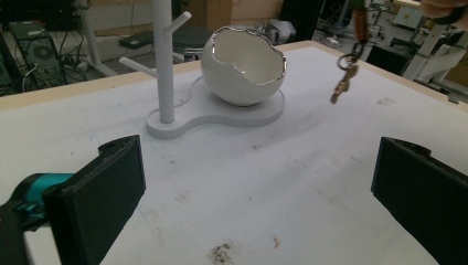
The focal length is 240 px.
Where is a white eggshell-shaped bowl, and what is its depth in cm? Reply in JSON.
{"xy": [243, 62], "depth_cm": 42.6}
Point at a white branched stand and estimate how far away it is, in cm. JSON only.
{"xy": [202, 109], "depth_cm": 37.7}
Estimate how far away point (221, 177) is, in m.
0.29
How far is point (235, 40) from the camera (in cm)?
39.7
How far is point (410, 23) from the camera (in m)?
3.55
